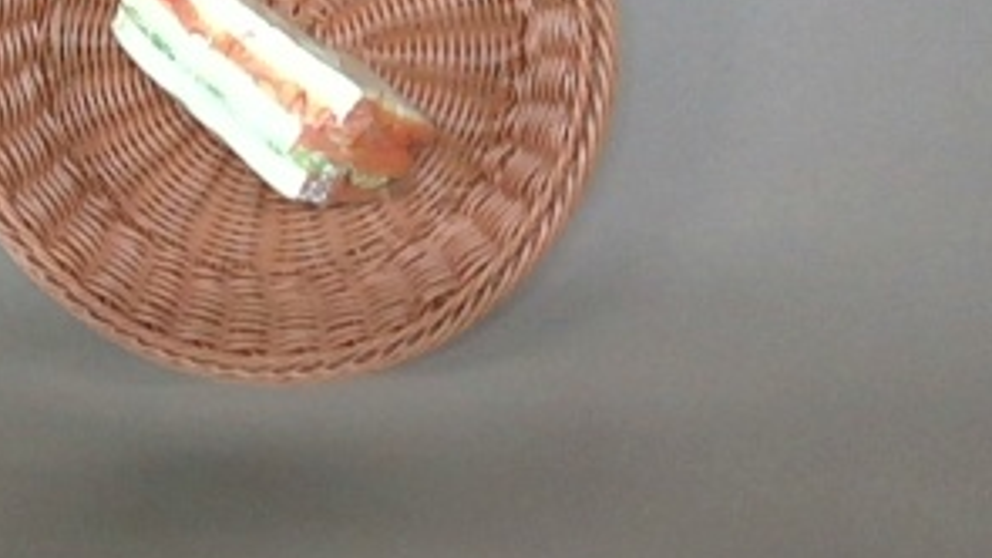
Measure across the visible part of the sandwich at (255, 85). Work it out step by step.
Real span: about 5.1 cm
Opposite edges: (220, 139), (291, 33)
Span in the image = sqrt((291 - 220)^2 + (139 - 33)^2) = 128 px
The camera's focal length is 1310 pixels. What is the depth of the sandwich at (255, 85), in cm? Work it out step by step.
Depth = focal length * real span / span in the image = 1310 * 5.1 / 128 = 52.2 cm
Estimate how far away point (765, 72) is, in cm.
60.1
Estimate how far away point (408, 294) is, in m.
0.597
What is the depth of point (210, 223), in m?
0.621
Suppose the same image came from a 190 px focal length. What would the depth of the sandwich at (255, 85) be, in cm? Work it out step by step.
Depth = focal length * real span / span in the image = 190 * 5.1 / 128 = 7.6 cm
